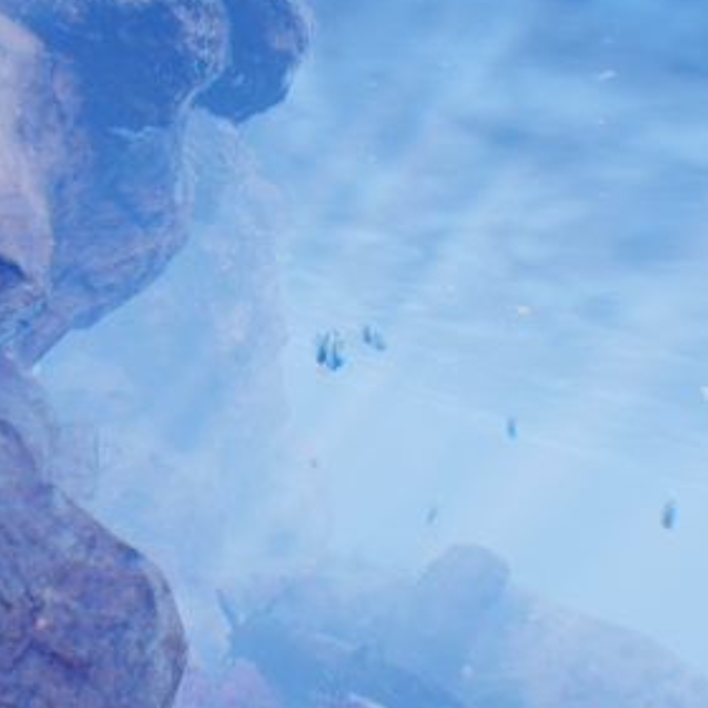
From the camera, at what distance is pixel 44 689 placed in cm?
529

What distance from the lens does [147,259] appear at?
1411 cm

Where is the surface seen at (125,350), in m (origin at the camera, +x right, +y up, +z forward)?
(-7.84, 0.20, 26.74)

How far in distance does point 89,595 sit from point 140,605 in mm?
388

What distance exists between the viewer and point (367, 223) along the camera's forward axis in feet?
90.7

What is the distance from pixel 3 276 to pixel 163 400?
19.6 meters

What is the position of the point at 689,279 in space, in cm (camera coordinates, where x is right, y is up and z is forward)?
(914, 226, 2414)

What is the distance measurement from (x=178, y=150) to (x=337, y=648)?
1120 centimetres

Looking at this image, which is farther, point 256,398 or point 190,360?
point 256,398

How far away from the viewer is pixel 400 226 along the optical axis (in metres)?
26.9

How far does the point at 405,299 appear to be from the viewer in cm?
3578

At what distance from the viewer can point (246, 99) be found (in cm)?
1208

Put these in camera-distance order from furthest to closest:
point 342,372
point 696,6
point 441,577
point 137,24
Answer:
1. point 342,372
2. point 441,577
3. point 696,6
4. point 137,24

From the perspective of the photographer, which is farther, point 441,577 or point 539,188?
point 441,577

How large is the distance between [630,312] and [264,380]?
43.1 feet

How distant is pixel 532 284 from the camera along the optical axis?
94.0 feet

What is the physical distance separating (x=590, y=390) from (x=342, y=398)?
93.6 feet

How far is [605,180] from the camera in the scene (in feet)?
64.6

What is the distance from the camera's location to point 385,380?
59164mm

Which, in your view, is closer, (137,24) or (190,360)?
(137,24)

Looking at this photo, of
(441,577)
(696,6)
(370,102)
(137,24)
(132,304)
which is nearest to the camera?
(137,24)

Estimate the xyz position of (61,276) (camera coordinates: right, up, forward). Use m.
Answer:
(-4.76, 1.27, 12.51)

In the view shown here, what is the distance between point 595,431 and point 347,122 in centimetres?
3555
